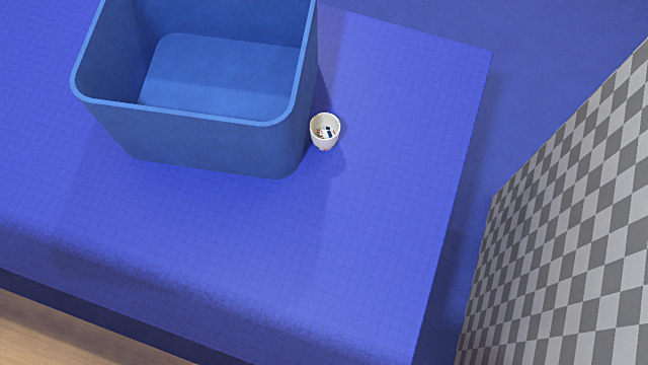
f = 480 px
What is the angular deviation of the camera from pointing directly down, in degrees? 22°
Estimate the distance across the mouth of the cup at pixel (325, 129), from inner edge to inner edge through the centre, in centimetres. 5 centimeters
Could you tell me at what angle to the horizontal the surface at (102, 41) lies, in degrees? 90°
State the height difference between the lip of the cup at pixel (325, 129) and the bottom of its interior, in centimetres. 5 centimeters
